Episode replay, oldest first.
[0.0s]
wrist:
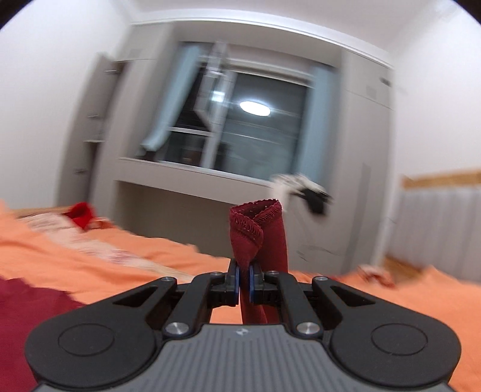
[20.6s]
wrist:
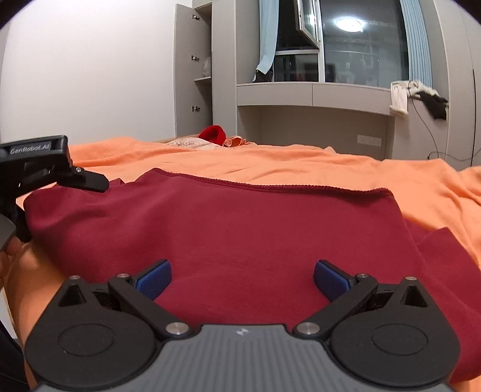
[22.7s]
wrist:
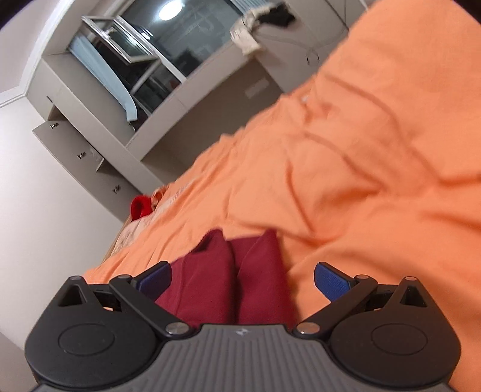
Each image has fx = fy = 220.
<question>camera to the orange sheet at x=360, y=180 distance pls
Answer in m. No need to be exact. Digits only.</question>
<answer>0.2</answer>
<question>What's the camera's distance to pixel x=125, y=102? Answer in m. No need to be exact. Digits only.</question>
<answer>1.8</answer>
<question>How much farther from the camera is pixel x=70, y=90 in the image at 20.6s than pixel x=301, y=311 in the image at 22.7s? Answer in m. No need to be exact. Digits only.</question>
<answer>0.9</answer>
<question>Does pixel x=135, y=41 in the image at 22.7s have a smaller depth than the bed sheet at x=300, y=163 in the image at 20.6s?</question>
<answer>no</answer>
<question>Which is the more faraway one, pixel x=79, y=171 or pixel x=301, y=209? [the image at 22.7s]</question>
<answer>pixel x=79, y=171</answer>
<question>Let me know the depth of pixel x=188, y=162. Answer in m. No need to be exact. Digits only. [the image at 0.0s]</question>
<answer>2.4</answer>
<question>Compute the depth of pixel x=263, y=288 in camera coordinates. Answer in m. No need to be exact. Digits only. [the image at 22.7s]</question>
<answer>0.2</answer>
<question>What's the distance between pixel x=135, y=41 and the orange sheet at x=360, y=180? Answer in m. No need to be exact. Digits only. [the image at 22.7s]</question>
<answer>2.5</answer>
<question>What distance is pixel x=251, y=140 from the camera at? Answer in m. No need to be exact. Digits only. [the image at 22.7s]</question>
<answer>0.5</answer>
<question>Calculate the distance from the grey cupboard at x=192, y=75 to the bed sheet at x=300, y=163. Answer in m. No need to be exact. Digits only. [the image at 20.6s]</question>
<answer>2.0</answer>
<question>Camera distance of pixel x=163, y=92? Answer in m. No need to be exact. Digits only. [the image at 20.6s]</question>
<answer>1.7</answer>
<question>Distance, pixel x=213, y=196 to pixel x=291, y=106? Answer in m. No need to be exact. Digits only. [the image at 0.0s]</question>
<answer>1.6</answer>
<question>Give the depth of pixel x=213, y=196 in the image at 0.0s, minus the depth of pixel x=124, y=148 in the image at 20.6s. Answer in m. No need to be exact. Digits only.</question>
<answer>1.0</answer>
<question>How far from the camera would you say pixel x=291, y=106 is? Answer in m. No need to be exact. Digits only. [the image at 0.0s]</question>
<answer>2.5</answer>
